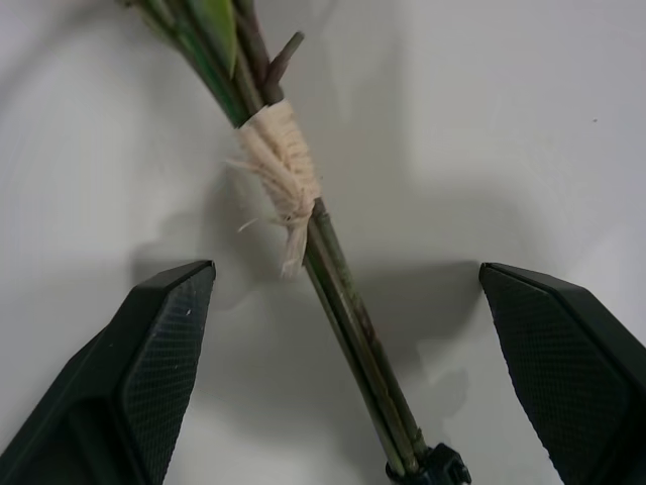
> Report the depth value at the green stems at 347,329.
0.09 metres
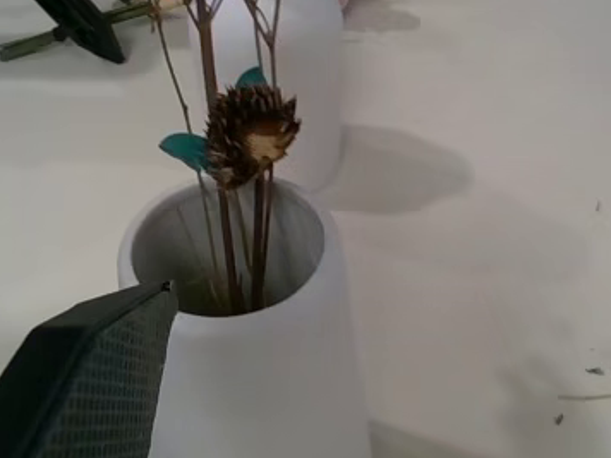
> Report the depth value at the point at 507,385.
0.27 metres
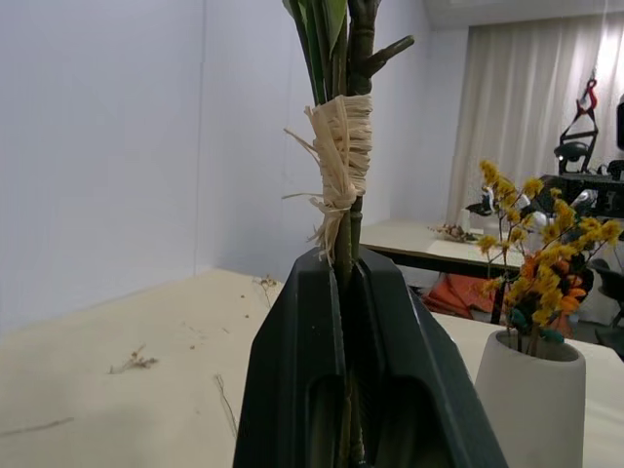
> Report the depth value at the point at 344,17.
0.08 metres
